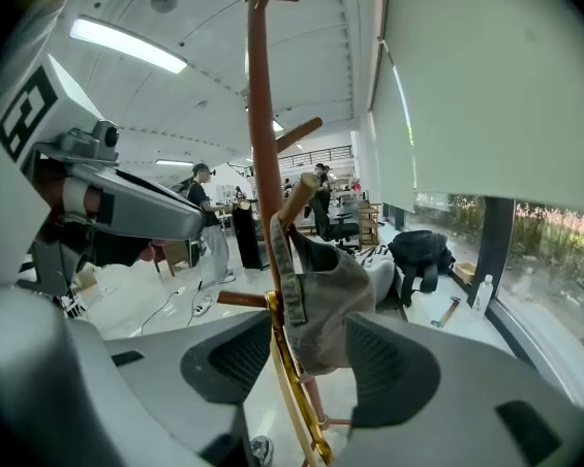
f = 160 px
Please determine whether the black backpack near <425, 250> is closer to the camera than the wooden coat stand near <264, 132>. True or false?
false
Which one is closer up, the spot at <246, 265> or the spot at <275, 161>? Reply in plain English.
Between the spot at <246, 265> and the spot at <275, 161>, the lens is nearest to the spot at <275, 161>.
Of the spot at <226, 134> and the spot at <390, 165>, which one is farther from the camera? Reply in plain English.
Of the spot at <390, 165> and the spot at <226, 134>, the one farther from the camera is the spot at <226, 134>.
Compared with the spot at <253, 125>, is the spot at <404, 190> closer to the camera? True or false?
false
In this picture, how far from the camera is the spot at <211, 133>? Reply in plain English.
The spot at <211, 133> appears at a camera distance of 335 centimeters.
What is the direct line distance between the spot at <226, 134> and the wooden coat stand near <264, 132>? Reply in plain English.
The Euclidean distance from the spot at <226, 134> to the wooden coat stand near <264, 132> measures 457 centimeters.
The black backpack near <425, 250> from the spot at <253, 125>, distance? Reply in plain English.
distance from the black backpack near <425, 250> to the spot at <253, 125> is roughly 104 centimeters
